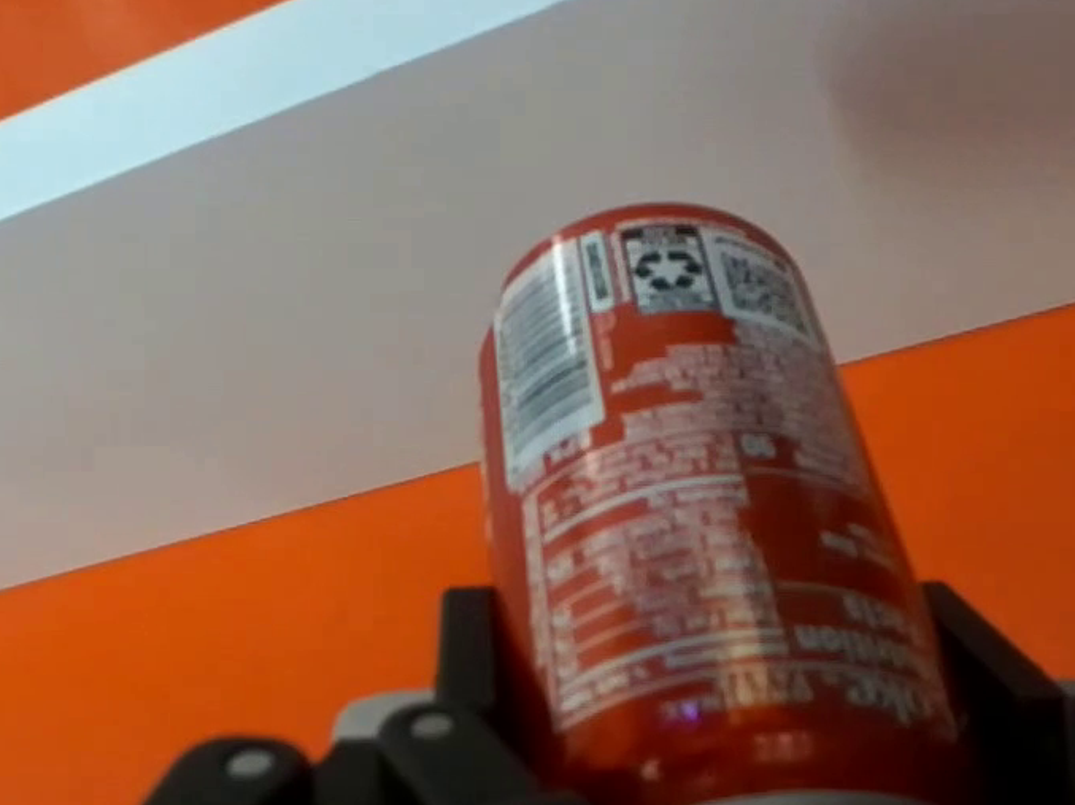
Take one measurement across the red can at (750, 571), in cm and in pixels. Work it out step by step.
True size ≈ 5.2 cm
Endpoints: (513, 647), (896, 526)
Apparent size = √((896 − 513)² + (647 − 526)²) = 402 px
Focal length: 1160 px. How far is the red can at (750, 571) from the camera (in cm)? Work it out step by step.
Distance from the camera = focal length × true size / apparent size = 1160 × 5.2 / 402 = 15.0 cm
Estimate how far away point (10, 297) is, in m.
0.278
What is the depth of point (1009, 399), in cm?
36.7
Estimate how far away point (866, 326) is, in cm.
36.1
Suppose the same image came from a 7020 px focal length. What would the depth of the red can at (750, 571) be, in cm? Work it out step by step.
Distance from the camera = focal length × true size / apparent size = 7020 × 5.2 / 402 = 90.8 cm
